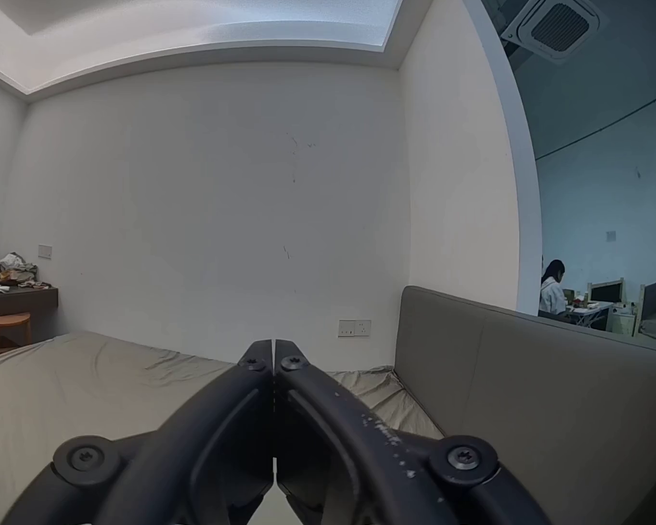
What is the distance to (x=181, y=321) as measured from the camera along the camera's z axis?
1.374m

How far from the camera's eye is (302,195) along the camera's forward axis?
4.691 feet

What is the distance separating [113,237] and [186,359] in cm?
86.4

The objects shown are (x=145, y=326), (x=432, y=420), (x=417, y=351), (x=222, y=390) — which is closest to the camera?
(x=222, y=390)

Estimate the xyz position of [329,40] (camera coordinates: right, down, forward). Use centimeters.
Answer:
(7.4, -138.9, 134.9)

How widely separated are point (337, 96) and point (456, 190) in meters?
0.942

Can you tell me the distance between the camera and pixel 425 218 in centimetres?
131.1

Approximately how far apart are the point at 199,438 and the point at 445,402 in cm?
104.3

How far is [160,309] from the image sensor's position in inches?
53.42

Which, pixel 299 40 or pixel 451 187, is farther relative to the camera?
pixel 299 40

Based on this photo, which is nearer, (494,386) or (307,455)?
(307,455)

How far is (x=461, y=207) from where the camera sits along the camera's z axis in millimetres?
987

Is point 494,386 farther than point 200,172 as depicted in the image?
No

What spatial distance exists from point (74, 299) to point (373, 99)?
2.369 meters

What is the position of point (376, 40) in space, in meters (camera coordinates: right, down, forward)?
(0.389, -1.415, 1.379)

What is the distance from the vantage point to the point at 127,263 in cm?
132.2

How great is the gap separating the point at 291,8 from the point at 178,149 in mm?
1266

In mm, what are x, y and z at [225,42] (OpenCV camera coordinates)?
(-582, -1350, 1220)

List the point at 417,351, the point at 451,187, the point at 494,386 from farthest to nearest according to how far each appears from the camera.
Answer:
the point at 417,351
the point at 451,187
the point at 494,386

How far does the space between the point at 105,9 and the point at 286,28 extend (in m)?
1.588

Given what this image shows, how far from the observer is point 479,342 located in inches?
28.93

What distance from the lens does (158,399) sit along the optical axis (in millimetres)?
886

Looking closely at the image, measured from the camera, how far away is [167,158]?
1.331m
